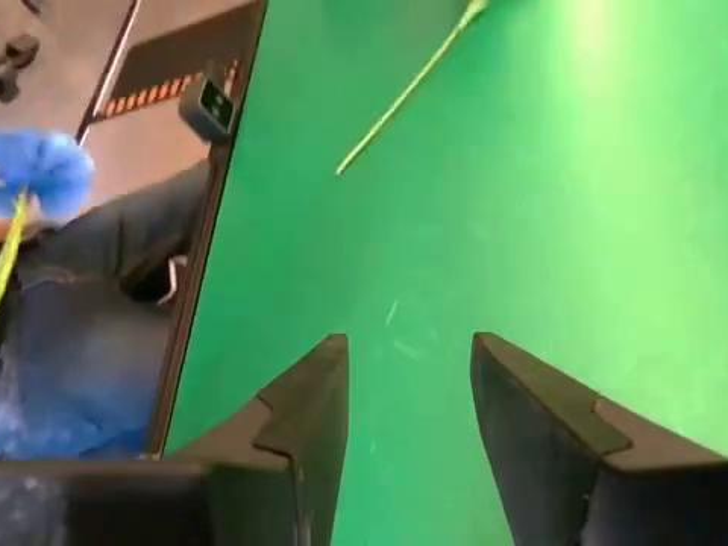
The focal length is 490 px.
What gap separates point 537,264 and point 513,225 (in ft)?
0.112

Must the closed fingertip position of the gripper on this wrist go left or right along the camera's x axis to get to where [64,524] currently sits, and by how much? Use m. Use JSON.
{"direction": "left", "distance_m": 0.033}

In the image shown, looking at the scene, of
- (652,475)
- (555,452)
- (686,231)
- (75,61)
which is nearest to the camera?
(652,475)

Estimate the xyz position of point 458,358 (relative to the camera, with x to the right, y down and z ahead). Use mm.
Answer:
(59, 54, 307)

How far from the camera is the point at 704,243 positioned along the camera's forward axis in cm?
27.9

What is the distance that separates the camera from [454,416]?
0.293m

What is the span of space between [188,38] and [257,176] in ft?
7.435

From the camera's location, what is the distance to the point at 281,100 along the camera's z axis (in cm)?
48.9

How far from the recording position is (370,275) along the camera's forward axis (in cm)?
35.9

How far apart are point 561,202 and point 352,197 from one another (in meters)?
0.159

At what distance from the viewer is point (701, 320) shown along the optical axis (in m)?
0.263

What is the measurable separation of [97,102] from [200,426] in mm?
2556

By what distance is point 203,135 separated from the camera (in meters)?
0.469

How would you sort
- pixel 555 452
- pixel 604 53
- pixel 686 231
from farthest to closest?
pixel 604 53 > pixel 686 231 > pixel 555 452

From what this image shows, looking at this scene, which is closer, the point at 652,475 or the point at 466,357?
the point at 652,475

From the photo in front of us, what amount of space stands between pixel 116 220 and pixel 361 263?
51.9cm

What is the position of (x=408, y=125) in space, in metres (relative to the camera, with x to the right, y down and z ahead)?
(0.037, -0.124, 0.408)

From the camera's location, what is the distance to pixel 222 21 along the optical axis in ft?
7.483

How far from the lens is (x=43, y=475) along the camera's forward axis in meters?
0.035

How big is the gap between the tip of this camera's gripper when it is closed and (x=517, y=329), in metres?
0.209

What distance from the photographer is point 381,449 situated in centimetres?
30.2

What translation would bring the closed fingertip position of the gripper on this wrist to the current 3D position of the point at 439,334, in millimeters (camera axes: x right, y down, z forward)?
(37, 22, 210)

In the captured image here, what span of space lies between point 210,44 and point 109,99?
57.9 cm

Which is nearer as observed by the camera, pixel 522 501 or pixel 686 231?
pixel 522 501

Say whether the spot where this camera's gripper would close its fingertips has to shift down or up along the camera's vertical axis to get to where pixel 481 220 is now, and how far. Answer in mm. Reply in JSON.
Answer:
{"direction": "up", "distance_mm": 54}

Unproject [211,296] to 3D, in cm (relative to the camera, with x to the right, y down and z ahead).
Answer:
(-12.8, 2.0, 41.2)
